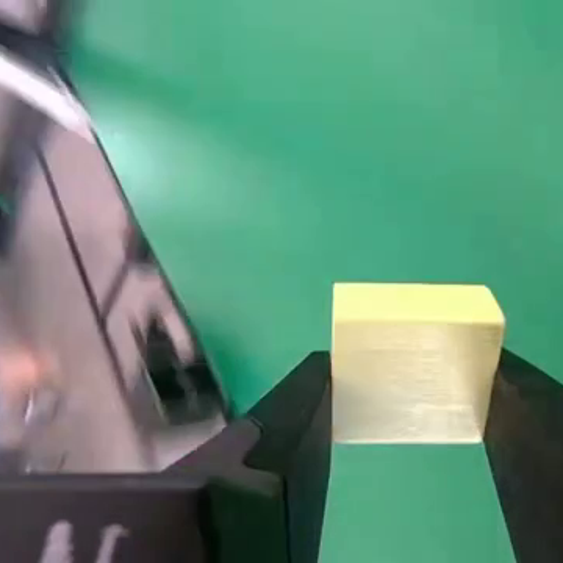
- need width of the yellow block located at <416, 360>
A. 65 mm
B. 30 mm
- B.
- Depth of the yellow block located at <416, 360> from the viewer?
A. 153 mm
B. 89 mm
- B.
